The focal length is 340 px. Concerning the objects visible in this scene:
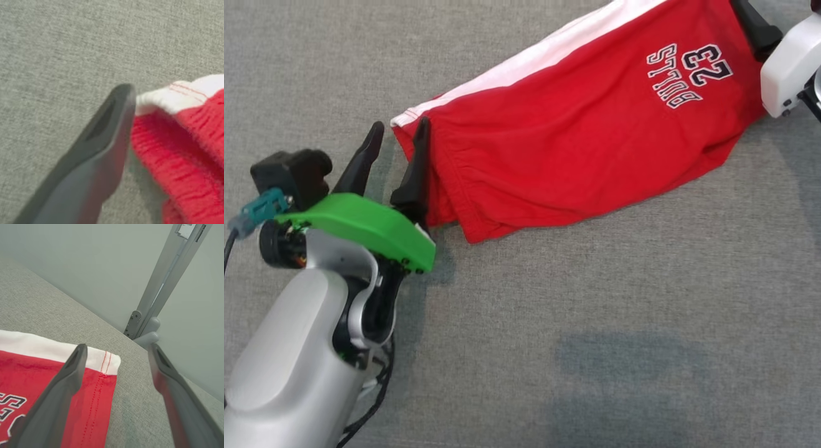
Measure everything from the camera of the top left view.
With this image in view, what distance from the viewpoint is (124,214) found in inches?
4.91

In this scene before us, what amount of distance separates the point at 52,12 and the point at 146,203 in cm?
9.3

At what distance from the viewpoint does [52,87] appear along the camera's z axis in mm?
143

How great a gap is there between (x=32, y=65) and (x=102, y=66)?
0.028 meters

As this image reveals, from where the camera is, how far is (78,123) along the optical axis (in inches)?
5.41

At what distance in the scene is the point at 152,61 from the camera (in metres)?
0.156

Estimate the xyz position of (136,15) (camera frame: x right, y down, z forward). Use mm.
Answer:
(12, -48, 168)

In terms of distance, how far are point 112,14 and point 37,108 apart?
5.9cm

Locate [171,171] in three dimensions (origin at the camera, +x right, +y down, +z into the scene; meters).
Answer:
(0.020, 0.020, 0.116)

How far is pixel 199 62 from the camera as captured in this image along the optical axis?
0.524ft

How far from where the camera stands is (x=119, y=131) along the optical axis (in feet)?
0.286

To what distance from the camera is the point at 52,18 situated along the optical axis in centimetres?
15.9

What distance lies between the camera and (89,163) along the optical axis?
3.11 inches

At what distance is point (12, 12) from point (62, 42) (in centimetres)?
2.5

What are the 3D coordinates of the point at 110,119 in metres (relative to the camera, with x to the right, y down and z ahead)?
(0.000, 0.002, 0.091)

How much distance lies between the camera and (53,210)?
0.233ft

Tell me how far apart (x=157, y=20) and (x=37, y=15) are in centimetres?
5.6
